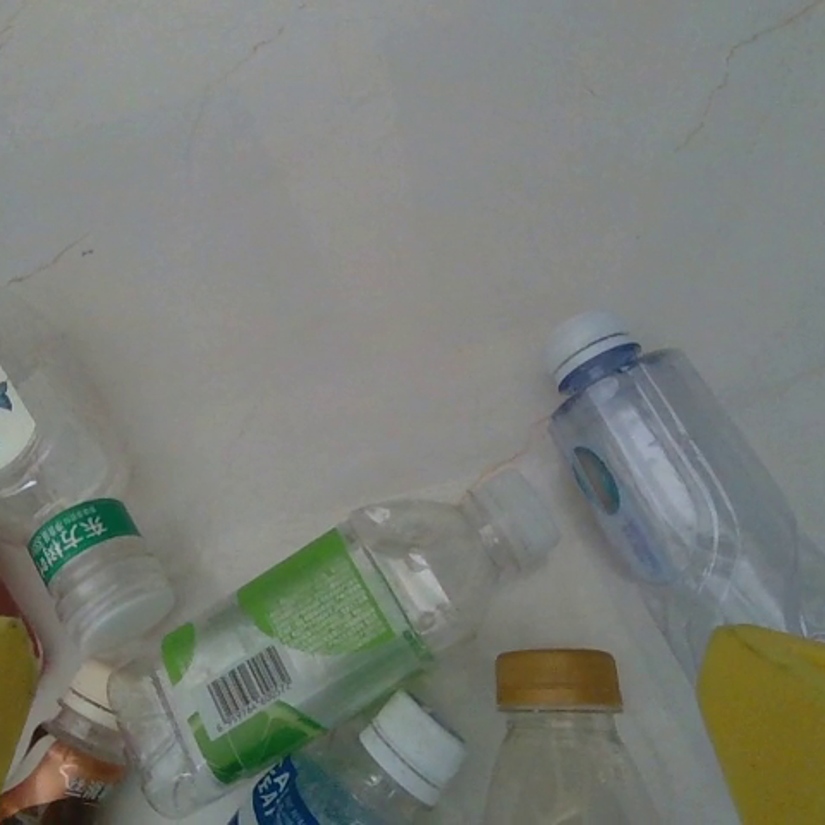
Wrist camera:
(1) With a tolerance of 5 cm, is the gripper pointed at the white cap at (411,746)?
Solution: No
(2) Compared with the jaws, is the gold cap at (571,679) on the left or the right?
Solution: Right
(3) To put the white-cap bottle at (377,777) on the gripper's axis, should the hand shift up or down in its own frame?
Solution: Down
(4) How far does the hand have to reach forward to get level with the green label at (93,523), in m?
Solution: Approximately 0.141 m
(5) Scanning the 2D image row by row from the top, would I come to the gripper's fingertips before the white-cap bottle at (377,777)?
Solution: Yes
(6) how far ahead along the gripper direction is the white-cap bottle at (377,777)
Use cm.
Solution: Approximately 6.7 cm
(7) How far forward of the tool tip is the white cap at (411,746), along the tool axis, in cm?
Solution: Approximately 7.1 cm
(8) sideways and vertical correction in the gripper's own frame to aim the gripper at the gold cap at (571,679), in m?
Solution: Right by 0.066 m, down by 0.098 m
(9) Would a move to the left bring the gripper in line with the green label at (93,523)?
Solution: Yes
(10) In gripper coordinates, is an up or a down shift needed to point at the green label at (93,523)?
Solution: Down
